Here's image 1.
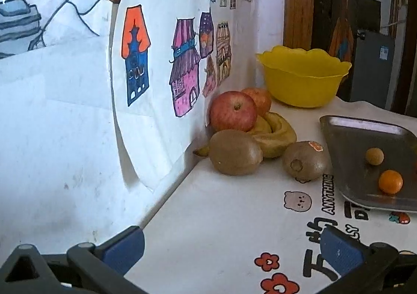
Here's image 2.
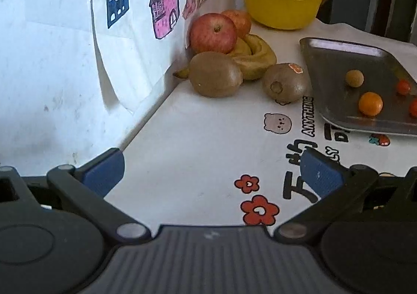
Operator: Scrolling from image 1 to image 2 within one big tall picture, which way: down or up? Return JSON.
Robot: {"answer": "down"}
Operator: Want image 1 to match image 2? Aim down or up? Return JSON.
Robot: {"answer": "down"}
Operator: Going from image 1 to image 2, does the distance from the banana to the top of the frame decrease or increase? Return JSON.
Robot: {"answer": "decrease"}
